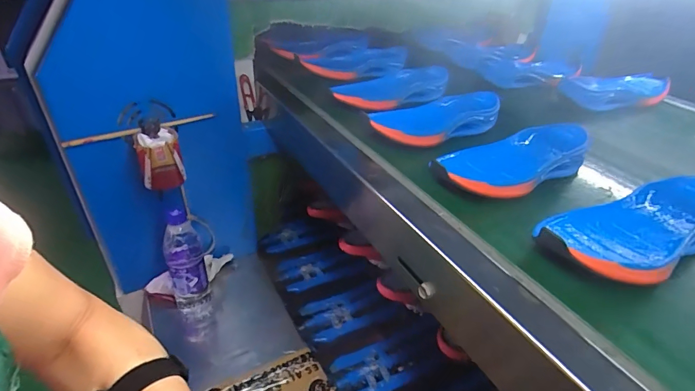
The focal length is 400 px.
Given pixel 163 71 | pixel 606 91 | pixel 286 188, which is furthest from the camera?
pixel 286 188

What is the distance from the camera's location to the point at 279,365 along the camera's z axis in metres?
0.673

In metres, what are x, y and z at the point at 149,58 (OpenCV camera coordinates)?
(-0.384, -0.265, 0.767)

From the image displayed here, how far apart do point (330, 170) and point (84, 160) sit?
419mm

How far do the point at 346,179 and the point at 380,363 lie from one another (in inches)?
14.91

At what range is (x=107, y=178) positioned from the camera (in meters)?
0.679

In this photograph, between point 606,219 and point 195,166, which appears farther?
point 195,166

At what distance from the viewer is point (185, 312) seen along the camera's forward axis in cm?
74.9

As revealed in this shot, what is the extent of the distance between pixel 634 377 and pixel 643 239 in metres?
0.157

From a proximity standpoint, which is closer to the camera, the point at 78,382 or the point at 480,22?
the point at 78,382

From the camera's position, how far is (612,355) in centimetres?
28.8

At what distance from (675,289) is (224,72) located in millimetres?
694

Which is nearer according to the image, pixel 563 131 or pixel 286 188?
pixel 563 131

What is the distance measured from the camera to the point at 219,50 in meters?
0.681

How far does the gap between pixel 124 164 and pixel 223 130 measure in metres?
0.190

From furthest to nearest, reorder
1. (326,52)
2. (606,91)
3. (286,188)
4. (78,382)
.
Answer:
(286,188), (326,52), (606,91), (78,382)

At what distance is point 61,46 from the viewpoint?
0.790 metres

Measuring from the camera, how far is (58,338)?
12.41 inches

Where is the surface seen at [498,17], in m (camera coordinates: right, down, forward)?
(0.358, -0.422, 0.941)

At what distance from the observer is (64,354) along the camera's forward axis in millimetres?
315

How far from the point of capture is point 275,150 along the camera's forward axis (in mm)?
774

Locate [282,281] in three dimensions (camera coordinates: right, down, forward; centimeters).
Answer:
(-14.3, 18.8, 86.9)

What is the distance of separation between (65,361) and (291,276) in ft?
1.898
